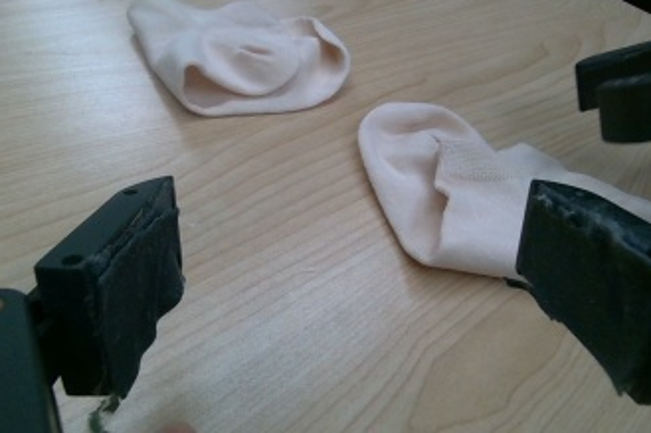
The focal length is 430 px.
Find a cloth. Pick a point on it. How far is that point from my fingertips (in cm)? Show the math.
Where the fingertips would meet: at (343, 224), depth: about 11.4 cm
Cloth: at (240, 62), depth: about 20.6 cm
Forward = object depth - fingertip depth = 20.6 - 11.4 = 9.2 cm
Right of the fingertips: about -4.2 cm
Down from the fingertips: about -7.2 cm
Total distance = sqrt(forward^2 + right^2 + down^2) = sqrt(9.2^2 + (-4.2)^2 + (-7.2)^2) = 12.4 cm
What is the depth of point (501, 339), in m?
0.147
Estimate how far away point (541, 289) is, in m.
0.093
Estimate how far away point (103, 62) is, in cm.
21.1
